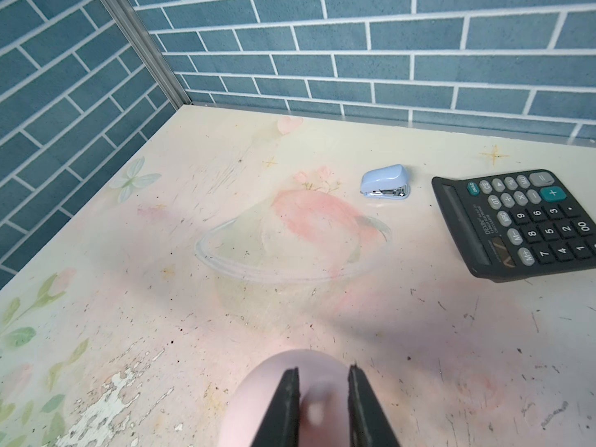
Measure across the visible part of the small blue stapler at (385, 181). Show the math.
Real size ≈ 5.9 cm
Opposite edges: (361, 181), (408, 181)
Size in pixels = 408 - 361 = 47 px
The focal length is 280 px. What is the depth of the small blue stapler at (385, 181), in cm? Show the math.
Distance from the camera = focal length * real size / size in pixels = 280 * 5.9 / 47 = 35.1 cm
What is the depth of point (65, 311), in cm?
39.0
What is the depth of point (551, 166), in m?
0.346
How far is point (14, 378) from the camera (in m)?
0.348
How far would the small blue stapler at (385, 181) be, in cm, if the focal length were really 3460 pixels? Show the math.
Distance from the camera = focal length * real size / size in pixels = 3460 * 5.9 / 47 = 434.3 cm
